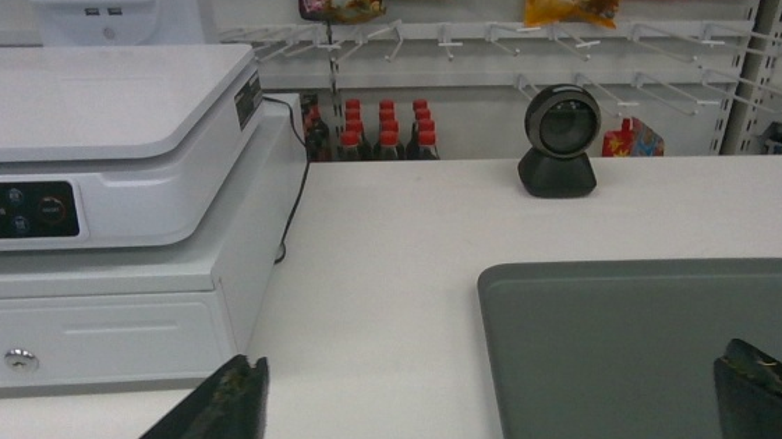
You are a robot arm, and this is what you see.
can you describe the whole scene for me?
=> a white counter has a white machine sitting on a white drawer unit at the left and a dark grey tray or mat at the right, with a black round-headed device standing near the back edge. behind it is white shelving with mostly empty hooks, some dark bottles with red caps and a few colorful packages. two dark gripper fingers poke in at the bottom and right of the view.
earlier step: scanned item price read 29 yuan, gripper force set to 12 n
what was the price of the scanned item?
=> it was 29 yuan.
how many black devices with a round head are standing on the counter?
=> there's one.
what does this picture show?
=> it shows a white checkout-style counter with a white machine on the left, a black round-headed device near the back and a grey tray or mat on the right, with store shelving behind.
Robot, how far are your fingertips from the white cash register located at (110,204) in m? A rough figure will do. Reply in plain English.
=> It's 0.33 m.
